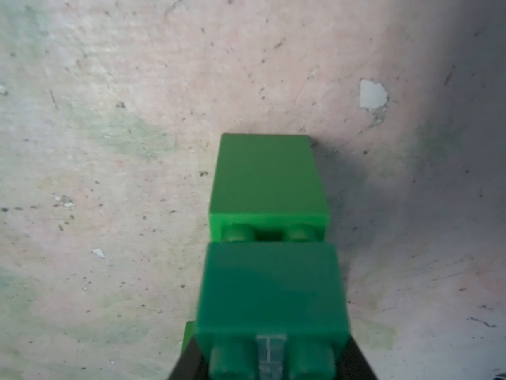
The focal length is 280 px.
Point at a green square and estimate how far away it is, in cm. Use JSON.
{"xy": [271, 286], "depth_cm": 6.4}
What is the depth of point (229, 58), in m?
0.088
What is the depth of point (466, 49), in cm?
8.9
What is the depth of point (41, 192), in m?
0.113
